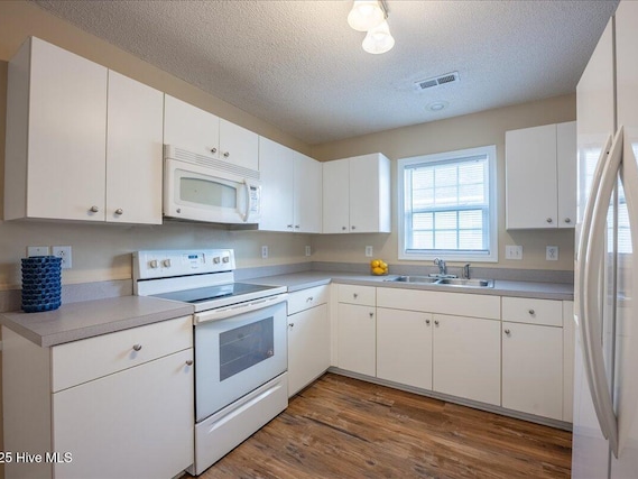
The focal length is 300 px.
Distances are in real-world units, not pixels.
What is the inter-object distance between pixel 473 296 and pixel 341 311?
1117mm

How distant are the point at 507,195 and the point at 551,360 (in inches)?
47.6

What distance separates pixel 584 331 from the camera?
0.77 meters

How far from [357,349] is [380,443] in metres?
0.87

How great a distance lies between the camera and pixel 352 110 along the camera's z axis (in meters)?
2.73

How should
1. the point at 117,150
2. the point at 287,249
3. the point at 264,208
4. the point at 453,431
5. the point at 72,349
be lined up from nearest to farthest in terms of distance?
1. the point at 72,349
2. the point at 117,150
3. the point at 453,431
4. the point at 264,208
5. the point at 287,249

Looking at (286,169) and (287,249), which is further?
(287,249)

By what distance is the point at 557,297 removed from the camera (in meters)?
1.89

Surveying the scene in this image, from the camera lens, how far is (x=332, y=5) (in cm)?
153

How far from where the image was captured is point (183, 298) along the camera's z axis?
181 centimetres

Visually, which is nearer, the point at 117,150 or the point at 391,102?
the point at 117,150

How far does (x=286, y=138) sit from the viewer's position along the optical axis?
3.33m

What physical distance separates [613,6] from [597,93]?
3.61 ft

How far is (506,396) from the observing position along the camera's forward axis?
6.75 feet

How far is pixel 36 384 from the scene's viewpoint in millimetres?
1242

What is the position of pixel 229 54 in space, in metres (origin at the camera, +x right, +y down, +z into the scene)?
(-0.57, -1.18, 1.95)

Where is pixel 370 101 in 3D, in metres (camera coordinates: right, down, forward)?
(0.44, -1.16, 2.55)

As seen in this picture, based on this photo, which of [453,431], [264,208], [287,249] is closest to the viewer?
[453,431]

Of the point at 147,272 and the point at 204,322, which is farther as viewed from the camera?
the point at 147,272

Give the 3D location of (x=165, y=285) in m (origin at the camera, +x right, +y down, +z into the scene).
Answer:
(-1.01, 0.30, 2.04)

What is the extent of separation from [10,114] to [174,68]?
99 cm

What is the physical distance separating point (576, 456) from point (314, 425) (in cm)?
144

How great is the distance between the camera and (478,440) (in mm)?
1843
